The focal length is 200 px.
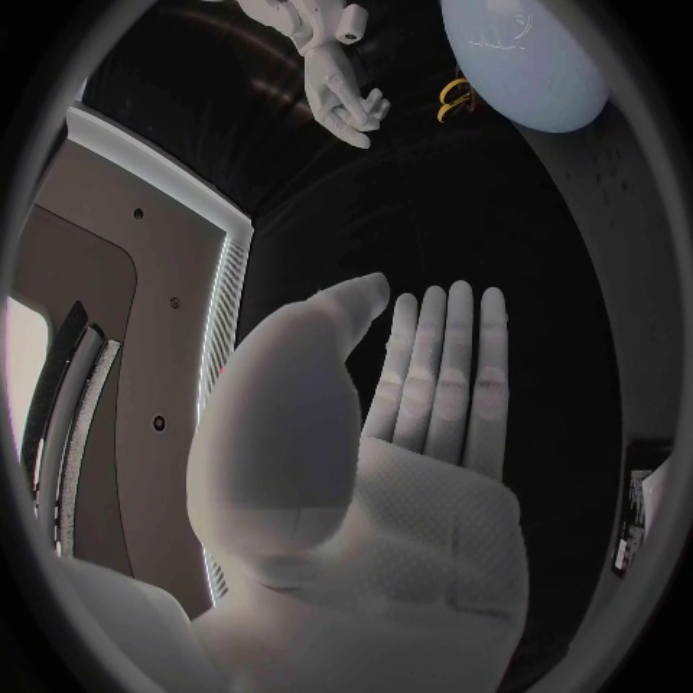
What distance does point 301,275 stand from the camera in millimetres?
1015

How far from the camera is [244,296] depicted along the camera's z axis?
4.700ft

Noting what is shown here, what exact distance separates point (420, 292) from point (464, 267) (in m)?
0.162

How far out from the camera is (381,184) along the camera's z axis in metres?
0.776

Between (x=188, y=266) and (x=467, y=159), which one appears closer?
(x=467, y=159)

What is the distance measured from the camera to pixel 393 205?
0.728 metres

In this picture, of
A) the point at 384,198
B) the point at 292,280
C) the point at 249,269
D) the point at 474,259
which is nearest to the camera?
the point at 474,259

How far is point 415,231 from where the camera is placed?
66.4 centimetres

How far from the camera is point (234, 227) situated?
141.6cm

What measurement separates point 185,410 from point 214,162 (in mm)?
1469

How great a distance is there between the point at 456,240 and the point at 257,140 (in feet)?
4.369

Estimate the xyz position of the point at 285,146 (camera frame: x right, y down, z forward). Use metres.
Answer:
(-0.430, -1.084, 1.005)

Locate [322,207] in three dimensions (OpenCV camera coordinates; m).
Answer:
(-0.151, -0.640, 0.996)

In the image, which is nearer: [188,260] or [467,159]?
[467,159]

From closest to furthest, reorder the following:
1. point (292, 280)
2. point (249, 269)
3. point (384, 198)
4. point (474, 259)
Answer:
point (474, 259) < point (384, 198) < point (292, 280) < point (249, 269)

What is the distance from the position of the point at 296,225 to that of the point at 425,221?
816 millimetres

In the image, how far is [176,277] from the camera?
100.2 centimetres

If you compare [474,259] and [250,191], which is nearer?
[474,259]

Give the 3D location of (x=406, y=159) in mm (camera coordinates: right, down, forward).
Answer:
(260, -687, 709)

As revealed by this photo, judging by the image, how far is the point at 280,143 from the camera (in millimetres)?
985

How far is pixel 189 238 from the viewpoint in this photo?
1.072 m

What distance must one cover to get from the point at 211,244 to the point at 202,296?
1.163 feet

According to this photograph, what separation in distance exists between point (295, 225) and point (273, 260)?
24.4 cm
